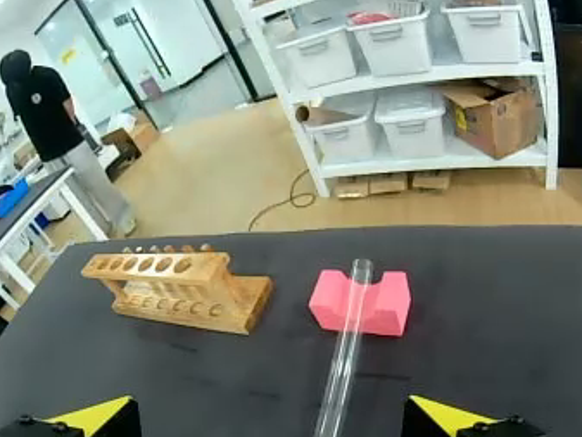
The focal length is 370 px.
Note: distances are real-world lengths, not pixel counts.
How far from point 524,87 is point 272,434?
157.4 cm

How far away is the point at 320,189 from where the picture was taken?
6.174 feet

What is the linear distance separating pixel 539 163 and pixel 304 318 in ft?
4.870

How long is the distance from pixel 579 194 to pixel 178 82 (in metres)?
4.479

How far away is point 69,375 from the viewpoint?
399 mm

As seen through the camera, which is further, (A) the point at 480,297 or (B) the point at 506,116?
(B) the point at 506,116

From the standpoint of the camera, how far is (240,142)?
9.775 feet

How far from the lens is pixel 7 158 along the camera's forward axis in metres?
3.541

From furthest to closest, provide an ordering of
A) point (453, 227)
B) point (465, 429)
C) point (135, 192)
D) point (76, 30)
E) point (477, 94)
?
point (76, 30) > point (135, 192) > point (477, 94) > point (453, 227) > point (465, 429)

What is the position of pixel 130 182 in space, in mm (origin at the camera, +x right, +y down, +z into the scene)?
(-1584, -401, 3388)

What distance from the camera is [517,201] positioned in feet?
4.476

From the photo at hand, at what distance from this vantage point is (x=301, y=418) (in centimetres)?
26.5

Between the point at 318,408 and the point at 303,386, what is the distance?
27 mm

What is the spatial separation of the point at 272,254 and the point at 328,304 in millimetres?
151

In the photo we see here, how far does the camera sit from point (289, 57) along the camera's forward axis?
1413 mm

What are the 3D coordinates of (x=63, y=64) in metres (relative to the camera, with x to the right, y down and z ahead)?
(-3.185, -2.350, 4.167)

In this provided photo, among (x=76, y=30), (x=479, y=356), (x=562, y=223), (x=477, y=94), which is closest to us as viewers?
(x=479, y=356)

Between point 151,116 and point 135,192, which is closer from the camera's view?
point 135,192

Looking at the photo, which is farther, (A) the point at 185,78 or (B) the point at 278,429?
(A) the point at 185,78

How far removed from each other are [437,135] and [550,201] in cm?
57.4

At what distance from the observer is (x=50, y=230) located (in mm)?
3349

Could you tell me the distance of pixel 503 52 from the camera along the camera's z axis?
3.561ft

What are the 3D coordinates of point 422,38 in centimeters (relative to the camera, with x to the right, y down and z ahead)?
(47.1, -67.1, 115.8)
